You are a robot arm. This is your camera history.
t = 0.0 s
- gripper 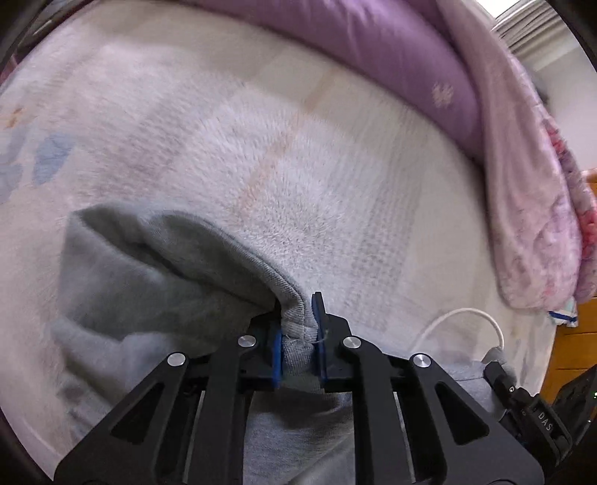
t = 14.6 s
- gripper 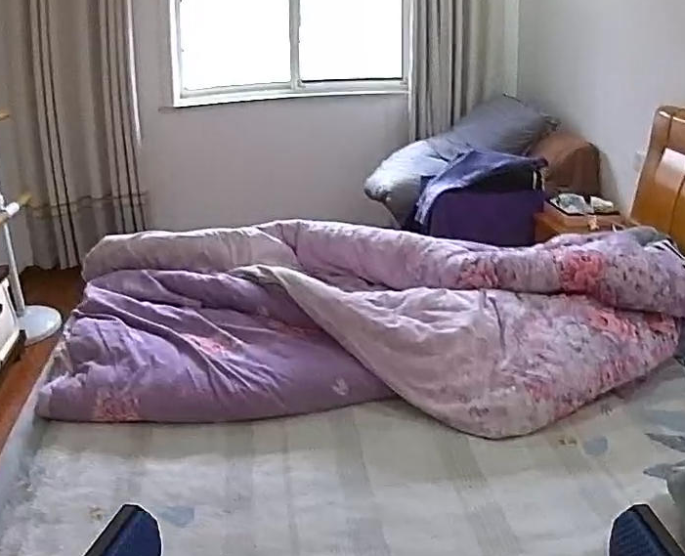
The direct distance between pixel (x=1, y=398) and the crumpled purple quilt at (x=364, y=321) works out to 1866 mm.
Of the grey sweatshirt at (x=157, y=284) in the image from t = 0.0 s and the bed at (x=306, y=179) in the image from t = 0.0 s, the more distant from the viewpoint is the bed.
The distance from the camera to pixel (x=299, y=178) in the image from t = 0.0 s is 168 mm.
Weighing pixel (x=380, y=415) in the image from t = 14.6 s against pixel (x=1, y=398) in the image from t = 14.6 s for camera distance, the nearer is pixel (x=380, y=415) in the image from t = 14.6 s.
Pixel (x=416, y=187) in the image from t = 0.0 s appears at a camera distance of 209 mm.
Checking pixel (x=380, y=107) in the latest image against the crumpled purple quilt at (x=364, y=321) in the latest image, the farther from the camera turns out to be pixel (x=380, y=107) in the latest image.
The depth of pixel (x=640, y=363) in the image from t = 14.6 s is 1280 mm.
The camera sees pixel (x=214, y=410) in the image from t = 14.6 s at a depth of 1241 mm.
